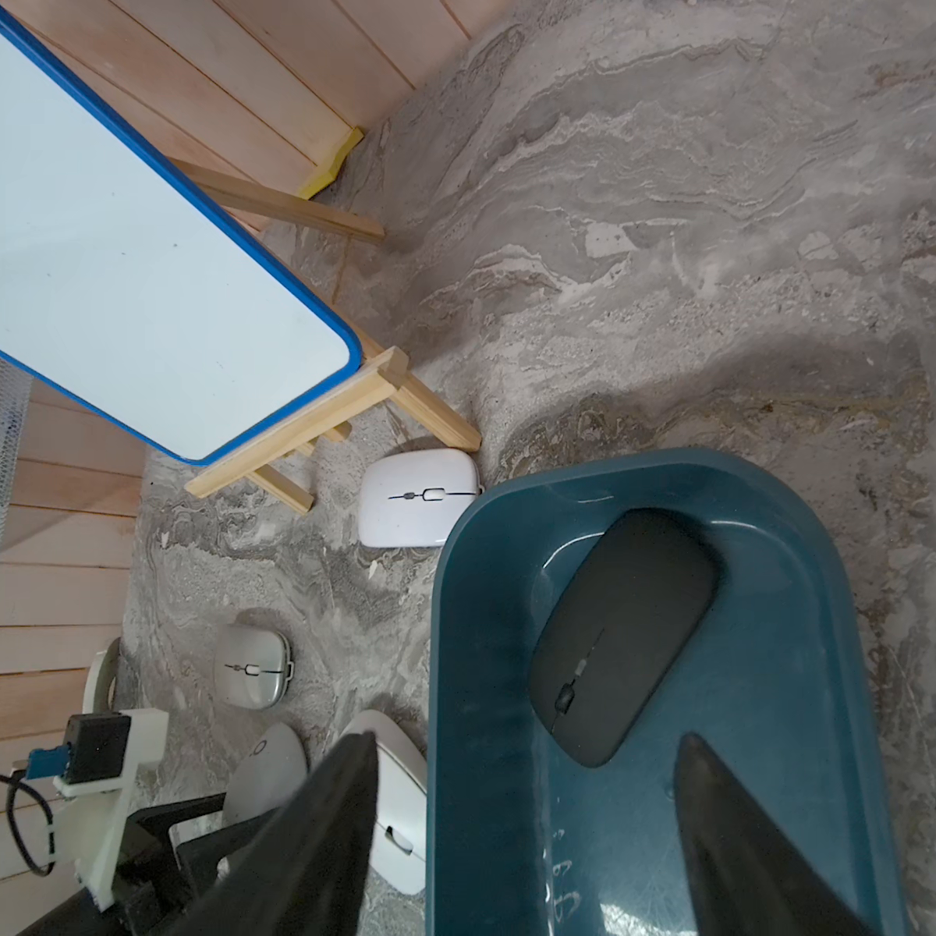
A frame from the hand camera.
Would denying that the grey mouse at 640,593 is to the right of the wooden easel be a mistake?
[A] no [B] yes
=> B
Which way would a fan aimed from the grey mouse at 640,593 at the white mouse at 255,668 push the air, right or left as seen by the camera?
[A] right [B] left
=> B
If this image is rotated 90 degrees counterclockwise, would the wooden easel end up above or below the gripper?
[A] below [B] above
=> A
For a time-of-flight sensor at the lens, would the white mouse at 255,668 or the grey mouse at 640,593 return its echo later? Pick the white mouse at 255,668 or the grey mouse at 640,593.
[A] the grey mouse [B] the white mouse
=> B
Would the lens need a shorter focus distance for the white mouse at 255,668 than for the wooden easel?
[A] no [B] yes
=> A
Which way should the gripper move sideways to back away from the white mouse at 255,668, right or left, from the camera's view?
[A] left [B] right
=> B
